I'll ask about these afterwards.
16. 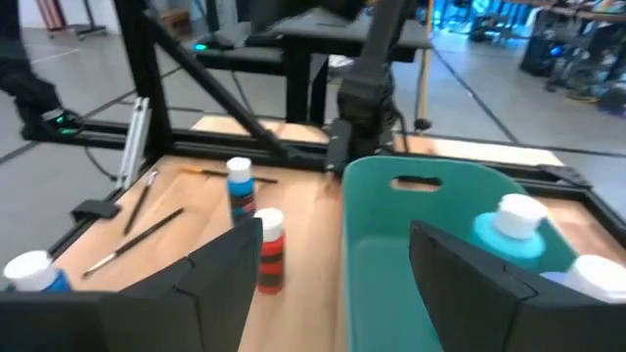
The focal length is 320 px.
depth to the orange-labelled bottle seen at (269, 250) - 31 cm.
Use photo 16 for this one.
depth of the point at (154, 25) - 46 cm.
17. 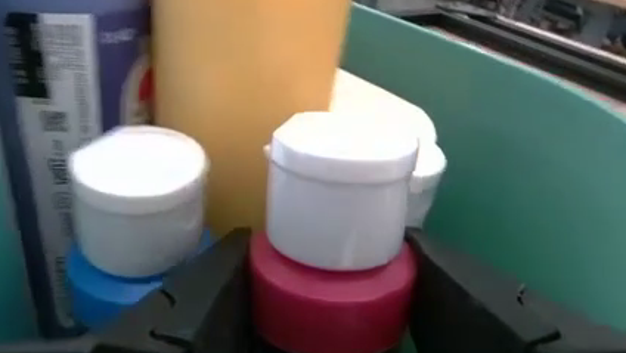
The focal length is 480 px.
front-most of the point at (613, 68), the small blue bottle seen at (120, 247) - The small blue bottle seen at (120, 247).
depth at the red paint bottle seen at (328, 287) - 8 cm.
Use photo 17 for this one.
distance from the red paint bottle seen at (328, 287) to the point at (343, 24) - 6 cm.
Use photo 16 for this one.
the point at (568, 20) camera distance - 401 cm.
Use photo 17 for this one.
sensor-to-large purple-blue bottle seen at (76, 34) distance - 10 cm.
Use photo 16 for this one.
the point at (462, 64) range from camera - 453 cm.
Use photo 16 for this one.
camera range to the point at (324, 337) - 31 cm.
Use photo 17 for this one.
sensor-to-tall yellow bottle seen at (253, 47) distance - 10 cm.
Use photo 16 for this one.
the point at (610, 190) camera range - 204 cm.
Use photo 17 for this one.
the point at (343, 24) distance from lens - 11 cm.
